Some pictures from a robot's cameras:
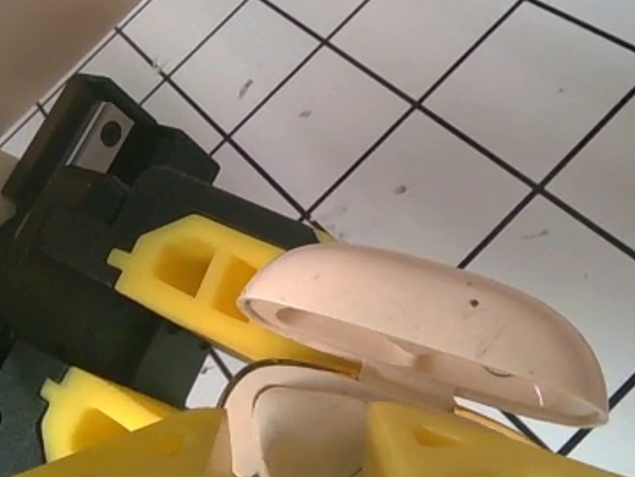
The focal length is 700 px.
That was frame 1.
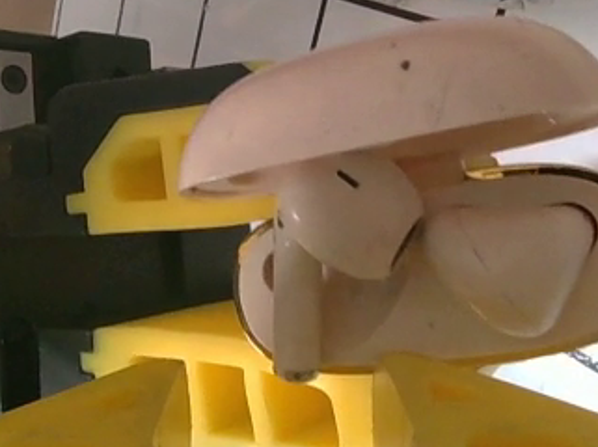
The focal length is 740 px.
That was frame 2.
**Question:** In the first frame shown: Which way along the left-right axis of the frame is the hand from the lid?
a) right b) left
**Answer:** b

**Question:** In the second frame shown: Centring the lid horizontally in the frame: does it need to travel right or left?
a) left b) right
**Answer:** a

